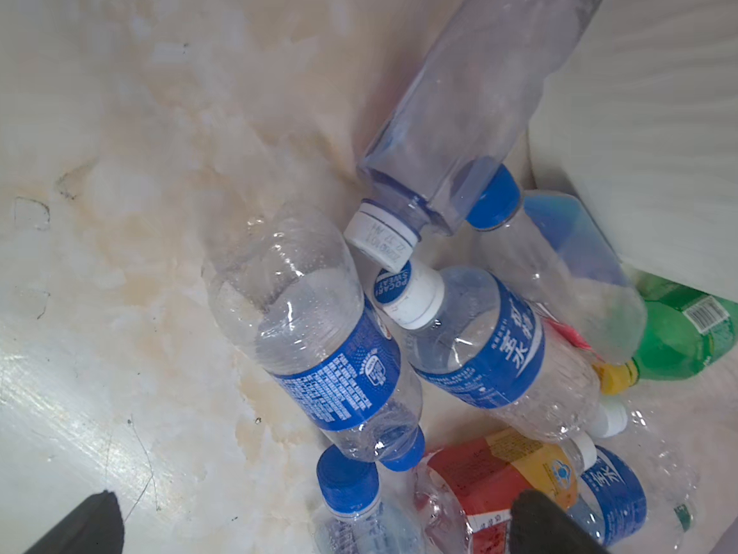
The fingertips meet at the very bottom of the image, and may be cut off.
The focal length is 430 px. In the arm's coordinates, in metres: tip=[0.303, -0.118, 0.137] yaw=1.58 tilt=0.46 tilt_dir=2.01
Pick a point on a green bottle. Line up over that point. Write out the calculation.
Green bottle: pixel (699, 323)
Where the gripper would land: (197, 316)
Offset right in the image ≈ 0.336 m
Offset up in the image ≈ -0.040 m
Image right, in the arm's axes = (cos(yaw), sin(yaw)) = (cos(1.58), sin(1.58)) = (-0.009, 1.000)
Image up, in the arm's axes = (-sin(yaw), cos(yaw)) = (-1.000, -0.009)
Move = offset right · image right + offset up · image up = 0.336 · (-0.009, 1.000) + (-0.040) · (-1.000, -0.009) = (0.037, 0.336) m
New position = tip + move = (0.303, -0.118) + (0.037, 0.336) = (0.340, 0.218) m
Distance to move = √(0.037² + 0.336²) = 0.338 m
Lined up already (within 0.02 m)? 0.338 ≥ 0.02, so no
